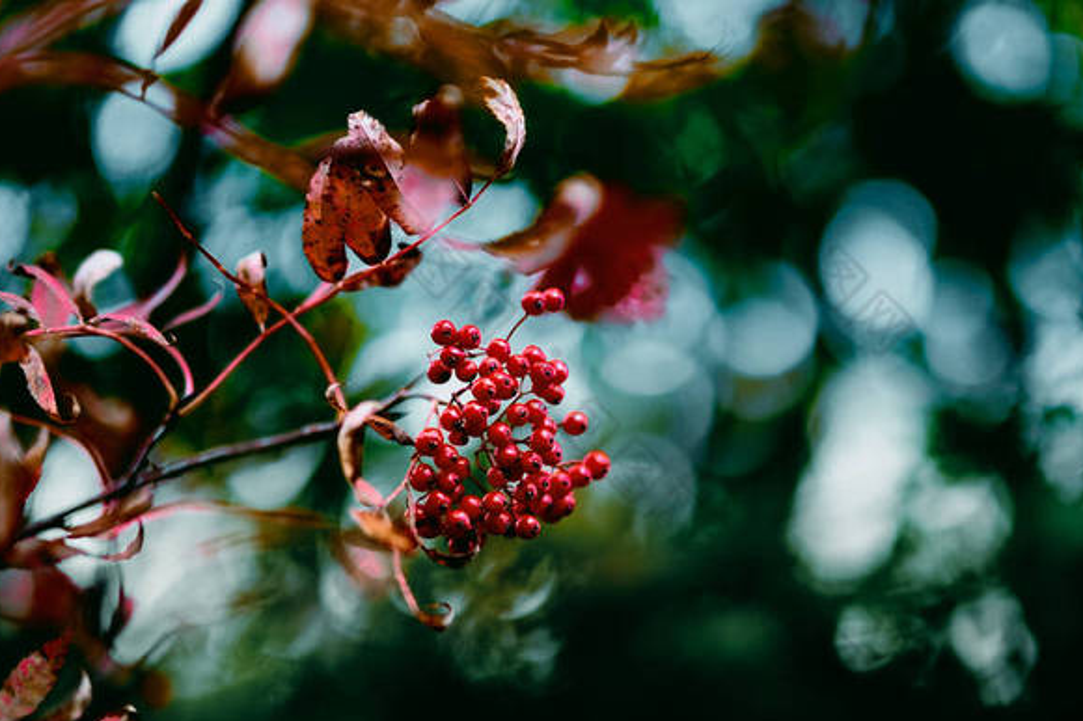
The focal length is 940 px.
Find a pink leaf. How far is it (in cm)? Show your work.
Location: (507, 118)
Edge pixels: (496, 79), (513, 166)
Apparent size = sqrt((513 - 496)^2 + (166 - 79)^2) = 89 px
Actual size: about 2.7 cm
Depth = focal length * actual size / apparent size = 940 * 2.7 / 89 = 28.5 cm
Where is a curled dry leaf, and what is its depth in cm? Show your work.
Location: (356, 200)
Edge pixels: (332, 280), (377, 122)
Apparent size = sqrt((377 - 332)^2 + (280 - 122)^2) = 164 px
Actual size: about 4.9 cm
Depth = focal length * actual size / apparent size = 940 * 4.9 / 164 = 28.1 cm
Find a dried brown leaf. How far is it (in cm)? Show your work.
Location: (323, 226)
Edge pixels: (321, 161), (329, 280)
Apparent size = sqrt((329 - 321)^2 + (280 - 161)^2) = 119 px
Actual size: about 3.5 cm
Depth = focal length * actual size / apparent size = 940 * 3.5 / 119 = 27.6 cm
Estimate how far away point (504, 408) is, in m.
0.35
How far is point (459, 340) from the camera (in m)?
0.35
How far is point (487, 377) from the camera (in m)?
0.34
